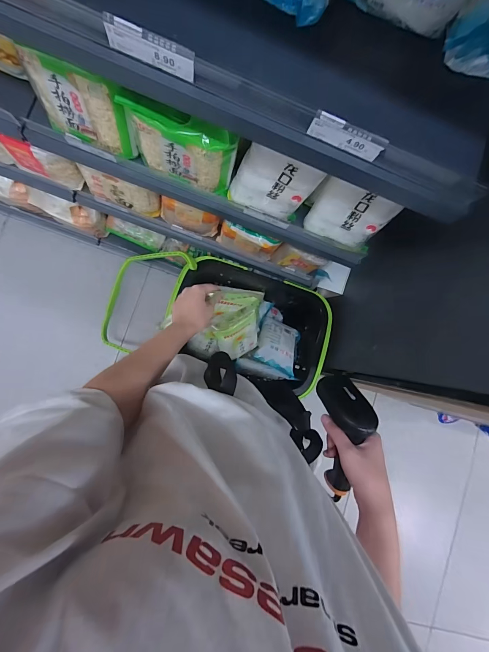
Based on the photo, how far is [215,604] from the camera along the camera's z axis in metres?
0.178

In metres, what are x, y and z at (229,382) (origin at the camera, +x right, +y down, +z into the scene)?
(-0.021, 0.083, 0.457)

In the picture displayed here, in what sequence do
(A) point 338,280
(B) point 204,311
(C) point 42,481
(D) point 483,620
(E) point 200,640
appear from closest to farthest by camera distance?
(E) point 200,640 → (C) point 42,481 → (B) point 204,311 → (A) point 338,280 → (D) point 483,620

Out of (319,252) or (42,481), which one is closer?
(42,481)

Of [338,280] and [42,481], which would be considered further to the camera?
[338,280]

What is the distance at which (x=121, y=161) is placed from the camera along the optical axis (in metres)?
0.679

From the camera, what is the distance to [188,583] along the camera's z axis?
0.596ft

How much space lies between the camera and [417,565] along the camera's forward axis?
5.683 ft

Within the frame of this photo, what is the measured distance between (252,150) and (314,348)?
69.7 cm

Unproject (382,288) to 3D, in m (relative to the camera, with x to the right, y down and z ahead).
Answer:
(0.453, -0.122, 1.026)

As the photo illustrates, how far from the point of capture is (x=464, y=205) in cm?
45.3

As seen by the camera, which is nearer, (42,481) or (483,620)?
(42,481)

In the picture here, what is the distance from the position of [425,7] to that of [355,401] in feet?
1.758

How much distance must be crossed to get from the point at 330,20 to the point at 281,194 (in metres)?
0.257

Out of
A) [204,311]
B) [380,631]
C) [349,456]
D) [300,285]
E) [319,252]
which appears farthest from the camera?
[300,285]

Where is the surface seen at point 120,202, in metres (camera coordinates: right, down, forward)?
(-0.360, -0.360, 0.914)

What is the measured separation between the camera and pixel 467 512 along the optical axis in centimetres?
163.2

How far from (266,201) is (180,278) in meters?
0.443

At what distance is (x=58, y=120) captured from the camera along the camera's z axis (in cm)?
62.4

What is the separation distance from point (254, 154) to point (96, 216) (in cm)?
75.3

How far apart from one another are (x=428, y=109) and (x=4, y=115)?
31.97 inches

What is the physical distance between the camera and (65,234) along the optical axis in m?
1.361

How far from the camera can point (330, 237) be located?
0.707 meters
